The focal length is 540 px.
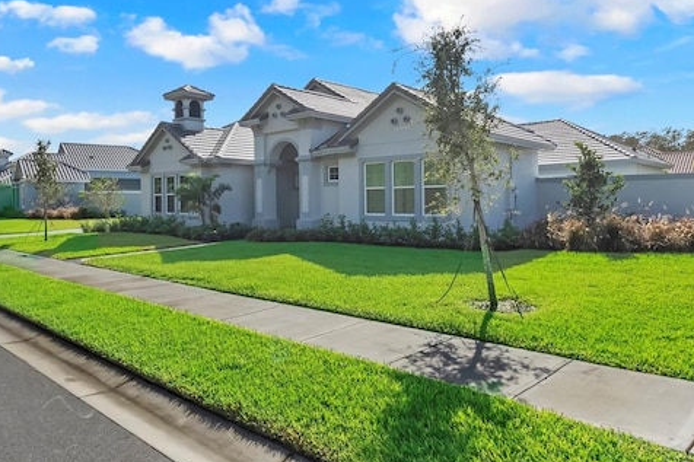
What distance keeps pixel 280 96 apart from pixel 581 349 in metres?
16.6

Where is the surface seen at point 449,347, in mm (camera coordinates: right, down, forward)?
(1168, 1322, 6188)

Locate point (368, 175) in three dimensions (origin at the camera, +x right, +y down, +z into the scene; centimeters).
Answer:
(71, -187, 1795)

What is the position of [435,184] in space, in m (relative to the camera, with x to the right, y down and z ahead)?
(2.69, -1.44, 16.38)

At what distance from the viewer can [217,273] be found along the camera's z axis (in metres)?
11.5

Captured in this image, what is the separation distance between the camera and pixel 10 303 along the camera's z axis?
9115 millimetres

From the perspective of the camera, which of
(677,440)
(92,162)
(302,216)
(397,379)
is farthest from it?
(92,162)

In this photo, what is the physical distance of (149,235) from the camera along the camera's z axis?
73.0 ft

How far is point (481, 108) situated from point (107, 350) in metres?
5.85

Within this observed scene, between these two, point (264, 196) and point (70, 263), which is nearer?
point (70, 263)

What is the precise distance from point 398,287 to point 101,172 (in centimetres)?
4580

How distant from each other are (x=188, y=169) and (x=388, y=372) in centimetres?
2044

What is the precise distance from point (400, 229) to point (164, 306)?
29.3 ft

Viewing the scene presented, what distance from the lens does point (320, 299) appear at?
859 cm

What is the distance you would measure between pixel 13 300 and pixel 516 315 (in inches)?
330

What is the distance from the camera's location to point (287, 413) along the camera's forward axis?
4429 millimetres

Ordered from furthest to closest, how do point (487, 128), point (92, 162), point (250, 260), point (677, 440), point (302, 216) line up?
1. point (92, 162)
2. point (302, 216)
3. point (250, 260)
4. point (487, 128)
5. point (677, 440)

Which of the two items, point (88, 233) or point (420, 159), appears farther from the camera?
point (88, 233)

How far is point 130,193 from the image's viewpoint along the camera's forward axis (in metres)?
39.5

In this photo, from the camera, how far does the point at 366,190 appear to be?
1798cm

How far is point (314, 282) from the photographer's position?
33.5 feet

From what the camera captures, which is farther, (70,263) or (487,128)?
(70,263)

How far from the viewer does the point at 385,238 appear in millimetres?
16280
